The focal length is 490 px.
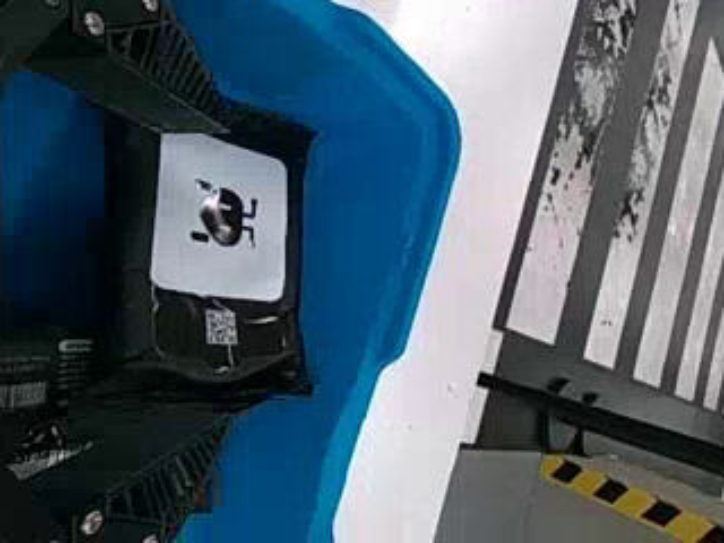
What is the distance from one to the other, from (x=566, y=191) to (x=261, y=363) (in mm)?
1983

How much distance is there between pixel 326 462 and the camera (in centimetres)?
20.9

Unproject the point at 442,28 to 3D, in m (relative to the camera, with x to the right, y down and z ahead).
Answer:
(0.053, -0.159, 0.315)

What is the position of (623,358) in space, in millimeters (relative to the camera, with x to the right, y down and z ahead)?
(1434, 479, 2560)

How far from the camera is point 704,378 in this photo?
12.380ft

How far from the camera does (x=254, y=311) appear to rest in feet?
0.691

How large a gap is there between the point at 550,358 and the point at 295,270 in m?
2.007

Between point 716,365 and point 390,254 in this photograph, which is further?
point 716,365

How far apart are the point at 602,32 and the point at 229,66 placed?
7.488 ft

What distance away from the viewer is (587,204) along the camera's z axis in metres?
2.066

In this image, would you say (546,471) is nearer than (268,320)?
No

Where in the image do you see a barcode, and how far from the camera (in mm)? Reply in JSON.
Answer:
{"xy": [35, 392], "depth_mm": 163}

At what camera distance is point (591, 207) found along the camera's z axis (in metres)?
2.101

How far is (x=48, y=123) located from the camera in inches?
7.42

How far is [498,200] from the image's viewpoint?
1.240ft

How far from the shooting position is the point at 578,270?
2.082m

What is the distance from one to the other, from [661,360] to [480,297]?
10.674 feet

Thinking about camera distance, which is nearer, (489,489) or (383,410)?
(383,410)
